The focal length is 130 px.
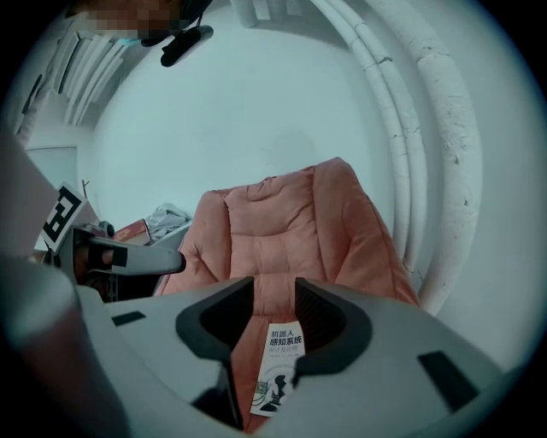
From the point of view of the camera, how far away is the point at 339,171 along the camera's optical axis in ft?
1.215

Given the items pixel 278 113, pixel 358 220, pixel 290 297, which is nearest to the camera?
pixel 358 220

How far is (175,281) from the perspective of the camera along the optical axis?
1.036ft

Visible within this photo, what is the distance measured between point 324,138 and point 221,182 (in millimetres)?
553

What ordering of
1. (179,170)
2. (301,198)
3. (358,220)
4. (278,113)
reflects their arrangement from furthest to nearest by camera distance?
(179,170) > (278,113) > (301,198) > (358,220)

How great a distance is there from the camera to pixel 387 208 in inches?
21.52

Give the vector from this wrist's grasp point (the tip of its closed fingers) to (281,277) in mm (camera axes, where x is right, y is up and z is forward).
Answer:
(34, -156, 305)

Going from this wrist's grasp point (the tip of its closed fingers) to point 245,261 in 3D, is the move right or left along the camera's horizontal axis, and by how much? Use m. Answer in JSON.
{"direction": "left", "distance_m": 0.093}

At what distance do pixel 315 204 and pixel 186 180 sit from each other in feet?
2.360

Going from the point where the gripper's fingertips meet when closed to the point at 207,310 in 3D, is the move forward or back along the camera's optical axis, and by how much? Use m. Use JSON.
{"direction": "back", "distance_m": 0.054}

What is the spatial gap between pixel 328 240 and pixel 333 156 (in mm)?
417

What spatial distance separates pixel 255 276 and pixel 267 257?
8.1cm

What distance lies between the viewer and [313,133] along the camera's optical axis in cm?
52.3

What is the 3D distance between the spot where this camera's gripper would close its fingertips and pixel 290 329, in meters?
0.332

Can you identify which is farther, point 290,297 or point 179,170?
point 179,170

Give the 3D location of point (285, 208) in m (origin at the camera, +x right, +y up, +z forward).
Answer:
(0.043, 0.026, 0.441)

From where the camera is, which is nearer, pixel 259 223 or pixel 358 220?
pixel 358 220

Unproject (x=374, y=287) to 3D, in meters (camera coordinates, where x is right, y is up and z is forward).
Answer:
(0.171, -0.122, 0.168)

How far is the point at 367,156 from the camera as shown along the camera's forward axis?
507mm

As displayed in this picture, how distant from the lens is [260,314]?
0.366 m

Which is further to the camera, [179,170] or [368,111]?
[179,170]

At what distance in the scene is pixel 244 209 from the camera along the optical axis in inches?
19.01

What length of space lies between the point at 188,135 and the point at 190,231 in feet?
1.883

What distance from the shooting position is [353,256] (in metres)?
0.244

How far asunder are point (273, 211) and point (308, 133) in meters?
0.409

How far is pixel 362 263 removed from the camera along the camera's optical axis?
21.6 cm

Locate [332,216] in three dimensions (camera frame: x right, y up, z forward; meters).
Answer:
(0.161, -0.003, 0.337)
